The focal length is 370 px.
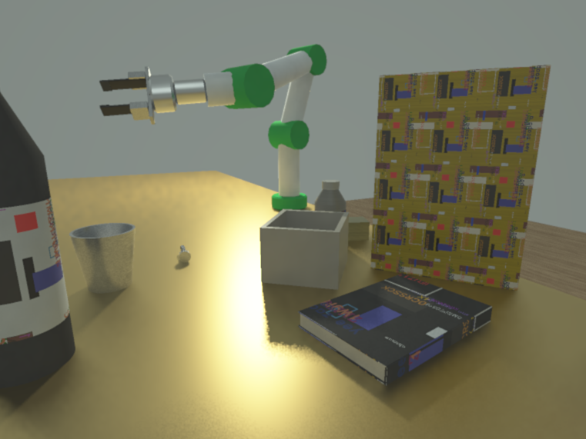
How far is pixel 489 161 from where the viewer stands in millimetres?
465

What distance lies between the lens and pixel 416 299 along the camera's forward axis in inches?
16.64

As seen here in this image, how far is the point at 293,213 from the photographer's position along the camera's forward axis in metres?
0.602

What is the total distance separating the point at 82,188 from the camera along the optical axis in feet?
4.443

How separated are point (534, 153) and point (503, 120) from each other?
54 mm

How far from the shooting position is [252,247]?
2.195 feet

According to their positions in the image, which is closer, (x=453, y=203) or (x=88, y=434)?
(x=88, y=434)

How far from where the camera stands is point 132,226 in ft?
1.695

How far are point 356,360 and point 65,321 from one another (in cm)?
26.8

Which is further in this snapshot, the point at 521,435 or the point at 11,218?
the point at 11,218

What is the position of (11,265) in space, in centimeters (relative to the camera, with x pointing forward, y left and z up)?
(29.4, 22.1, -3.6)

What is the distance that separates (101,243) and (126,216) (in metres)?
0.488

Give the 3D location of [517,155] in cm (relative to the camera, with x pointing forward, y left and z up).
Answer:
(45.1, -27.3, 7.8)

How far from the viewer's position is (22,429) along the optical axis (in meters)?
0.267

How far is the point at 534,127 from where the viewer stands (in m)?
0.438

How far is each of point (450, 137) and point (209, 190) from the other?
0.963m

